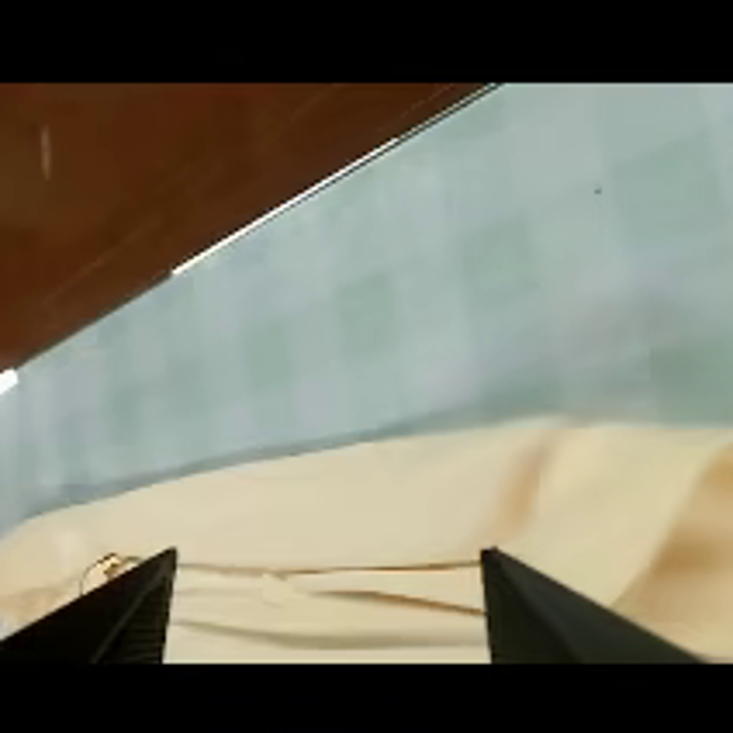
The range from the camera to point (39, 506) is 0.64 meters.
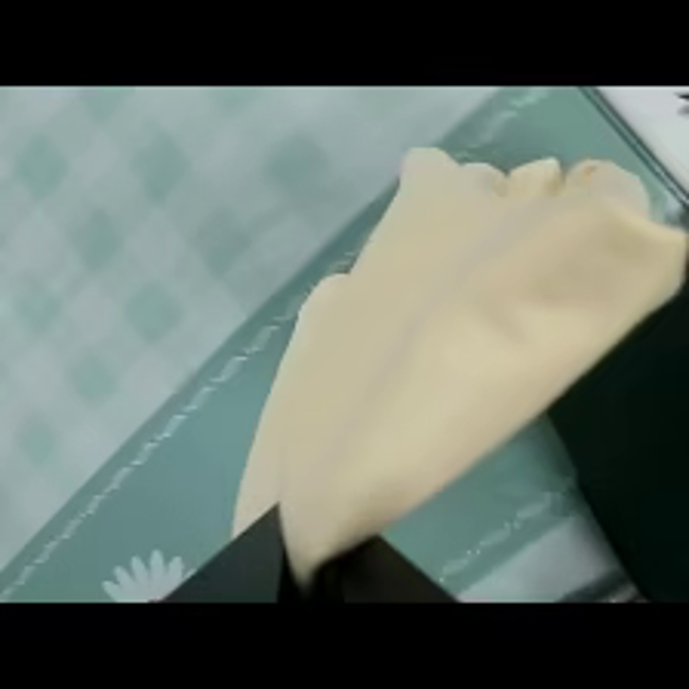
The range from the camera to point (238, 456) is 0.57 meters.
